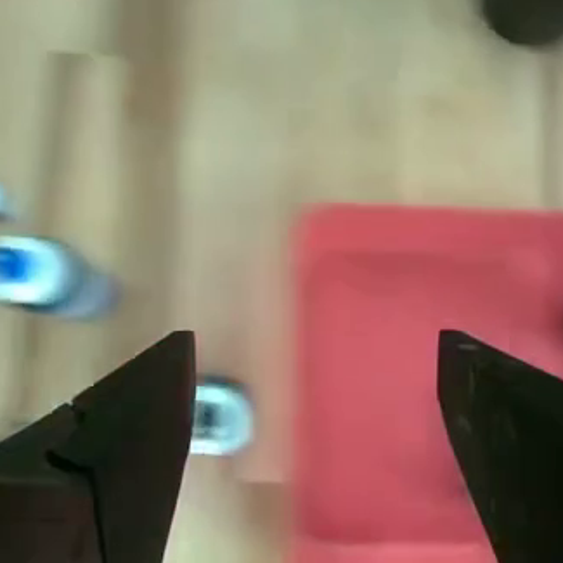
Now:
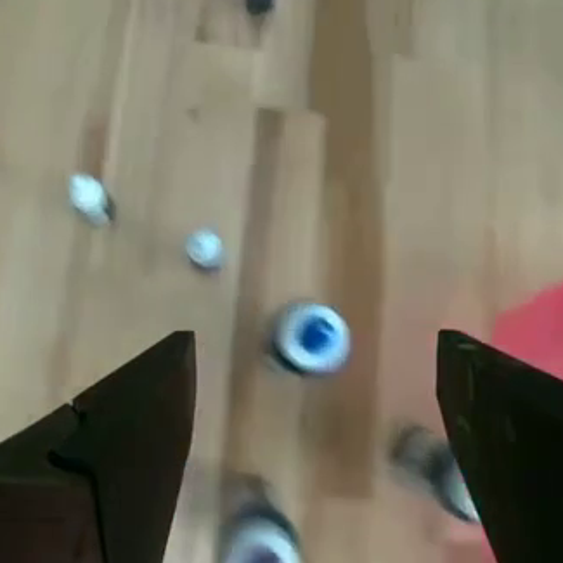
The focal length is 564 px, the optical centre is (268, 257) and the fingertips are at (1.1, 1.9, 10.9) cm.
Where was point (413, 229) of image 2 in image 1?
[215, 165]
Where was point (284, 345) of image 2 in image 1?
[79, 291]
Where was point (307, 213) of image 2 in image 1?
[100, 156]
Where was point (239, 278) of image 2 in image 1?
[30, 226]
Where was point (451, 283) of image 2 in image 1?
[254, 219]
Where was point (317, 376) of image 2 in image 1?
[112, 319]
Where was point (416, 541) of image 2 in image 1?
[213, 481]
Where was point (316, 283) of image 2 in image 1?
[110, 226]
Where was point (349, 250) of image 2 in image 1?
[146, 191]
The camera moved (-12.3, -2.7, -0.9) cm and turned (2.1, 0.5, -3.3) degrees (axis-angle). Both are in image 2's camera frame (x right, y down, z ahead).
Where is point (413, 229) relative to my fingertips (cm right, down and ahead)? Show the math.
In image 1: (215, 165)
Lens distortion: small
Corrected for the turn = (215, 165) rotated by (-2.1, -0.5, 3.3) degrees = (215, 183)
Parallax in x = 215 − 413 = -198 px
Pixels from centre = 215 − 268 = -53 px
Depth = (focal length × move right − pixels from centre × move ahead) ÷ parallax = (564 × (-12.3) − (-53) × (-0.9)) ÷ (-198) = (-6937.2 − 47.7) ÷ (-198) = -6984.9 ÷ (-198) = 35.3 cm
Right of the camera = (x − centre x) × depth ÷ focal length = (413 − 268) × 35.3 ÷ 564 = 9.1 cm
Down from the camera = (y − centre y) × depth ÷ focal length = (229 − 257) × 35.3 ÷ 564 = -1.8 cm
From the fingertips = (right, down, depth) − fingertips = (9.1, -1.8, 35.3) − (1.1, 1.9, 10.9) = (8.0, -3.7, 24.4) cm
Between the fingers? no
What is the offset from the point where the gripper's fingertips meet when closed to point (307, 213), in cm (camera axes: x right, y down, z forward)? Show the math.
In image 1: (100, 156)
Lens distortion: small
Corrected for the turn = (100, 156) rotated by (-2.1, -0.5, 3.3) degrees = (101, 167)
Parallax in x = 101 − 307 = -206 px
Pixels from centre = 101 − 268 = -167 px
Depth = (focal length × move right − pixels from centre × move ahead) ÷ parallax = (564 × (-12.3) − (-167) × (-0.9)) ÷ (-206) = (-6937.2 − 150.3) ÷ (-206) = -7087.5 ÷ (-206) = 34.4 cm
Right of the camera = (x − centre x) × depth ÷ focal length = (307 − 268) × 34.4 ÷ 564 = 2.4 cm
Down from the camera = (y − centre y) × depth ÷ focal length = (213 − 257) × 34.4 ÷ 564 = -2.7 cm
From the fingertips = (right, down, depth) − fingertips = (2.4, -2.7, 34.4) − (1.1, 1.9, 10.9) = (1.3, -4.6, 23.5) cm
Between the fingers? no
